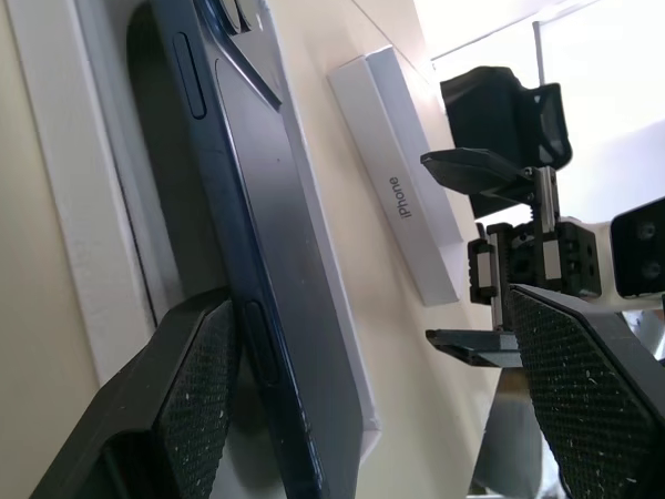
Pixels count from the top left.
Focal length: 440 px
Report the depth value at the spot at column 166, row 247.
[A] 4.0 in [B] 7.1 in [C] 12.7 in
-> [A]
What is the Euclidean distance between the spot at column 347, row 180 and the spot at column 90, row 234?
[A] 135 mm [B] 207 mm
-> [B]
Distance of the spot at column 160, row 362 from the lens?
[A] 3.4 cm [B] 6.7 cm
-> [B]
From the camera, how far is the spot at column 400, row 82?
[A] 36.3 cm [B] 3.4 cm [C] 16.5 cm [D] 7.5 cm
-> [A]
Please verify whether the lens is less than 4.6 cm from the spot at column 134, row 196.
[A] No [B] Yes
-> [A]
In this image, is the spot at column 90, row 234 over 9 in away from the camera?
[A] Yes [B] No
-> [B]
